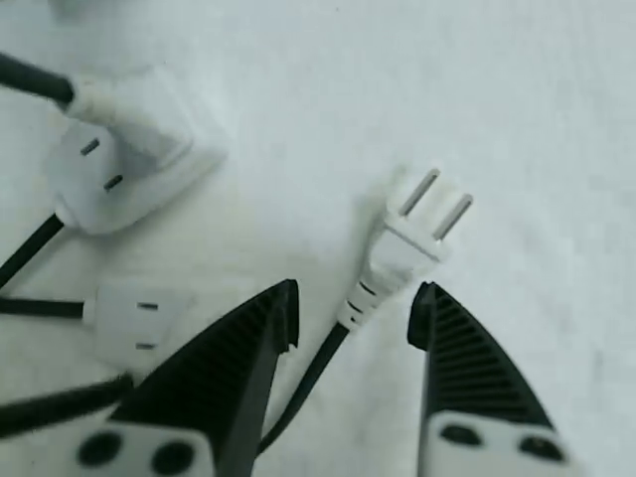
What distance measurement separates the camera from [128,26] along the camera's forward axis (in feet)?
0.450

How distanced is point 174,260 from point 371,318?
0.065 metres

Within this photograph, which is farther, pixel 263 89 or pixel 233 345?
pixel 263 89

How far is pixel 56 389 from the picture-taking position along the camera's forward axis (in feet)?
0.506

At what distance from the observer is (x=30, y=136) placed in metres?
0.146

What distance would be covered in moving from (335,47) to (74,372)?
0.136 metres

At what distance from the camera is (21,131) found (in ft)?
0.479

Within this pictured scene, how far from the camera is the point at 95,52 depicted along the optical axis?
13.9 cm

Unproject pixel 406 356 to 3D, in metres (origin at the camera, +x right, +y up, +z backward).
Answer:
(0.023, -0.035, -0.135)

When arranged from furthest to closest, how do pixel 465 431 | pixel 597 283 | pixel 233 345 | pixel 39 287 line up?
pixel 39 287
pixel 597 283
pixel 233 345
pixel 465 431

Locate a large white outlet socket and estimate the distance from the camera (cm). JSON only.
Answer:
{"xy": [117, 162], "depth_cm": 12.9}

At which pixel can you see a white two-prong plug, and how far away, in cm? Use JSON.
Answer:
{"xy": [415, 236], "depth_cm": 13.1}

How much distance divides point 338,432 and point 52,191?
0.372 feet

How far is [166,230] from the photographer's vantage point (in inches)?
5.59

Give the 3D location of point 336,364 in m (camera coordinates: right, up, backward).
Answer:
(0.002, -0.039, -0.139)

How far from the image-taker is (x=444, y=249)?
0.427 feet

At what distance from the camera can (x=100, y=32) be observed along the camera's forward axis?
0.139m

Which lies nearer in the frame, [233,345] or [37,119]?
[233,345]

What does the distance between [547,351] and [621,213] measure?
4.3 centimetres
